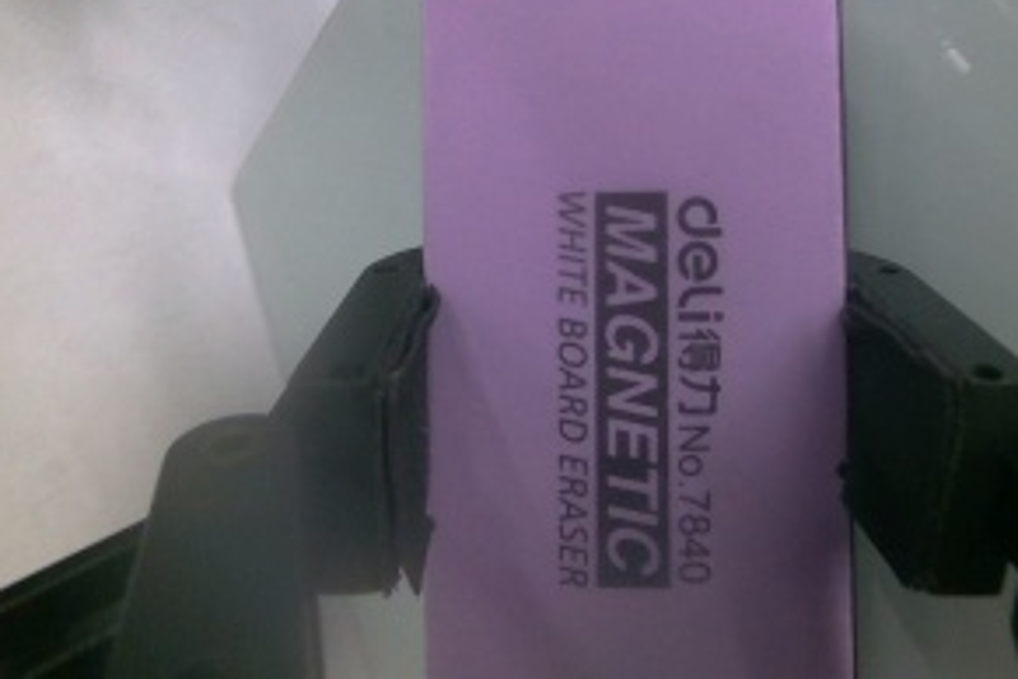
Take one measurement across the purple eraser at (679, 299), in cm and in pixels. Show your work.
Actual size ≈ 4.5 cm
Opposite edges: (446, 299), (841, 299)
Size in the image = 841 - 446 = 395 px
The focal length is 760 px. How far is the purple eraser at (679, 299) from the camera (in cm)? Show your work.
Depth = focal length * actual size / size in the image = 760 * 4.5 / 395 = 8.7 cm
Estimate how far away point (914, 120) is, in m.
0.112
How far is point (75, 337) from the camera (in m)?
0.211
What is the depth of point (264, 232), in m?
0.233
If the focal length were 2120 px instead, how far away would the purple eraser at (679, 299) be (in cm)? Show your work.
Depth = focal length * actual size / size in the image = 2120 * 4.5 / 395 = 24.2 cm
